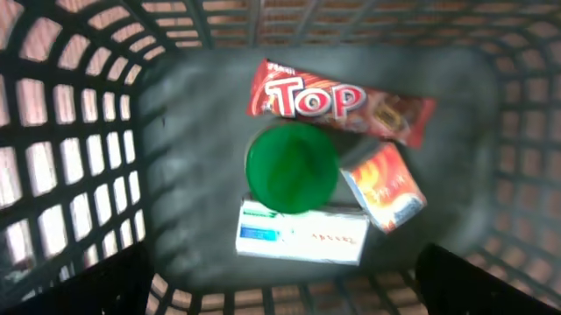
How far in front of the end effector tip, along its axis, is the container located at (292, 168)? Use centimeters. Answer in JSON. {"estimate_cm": 10.3}
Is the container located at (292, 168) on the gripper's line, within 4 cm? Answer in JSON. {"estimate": true}
